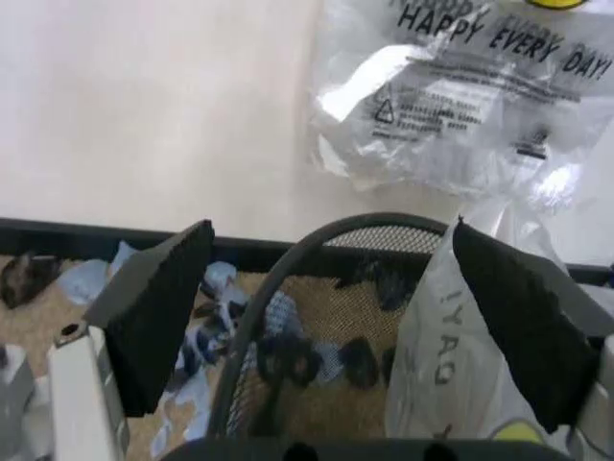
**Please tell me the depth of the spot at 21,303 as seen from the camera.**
It's roughly 38.8 cm from the lens.

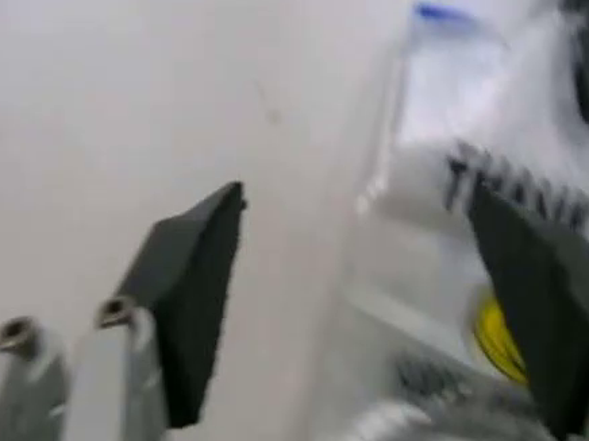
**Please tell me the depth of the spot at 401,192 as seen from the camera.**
It's roughly 32.4 cm from the lens.

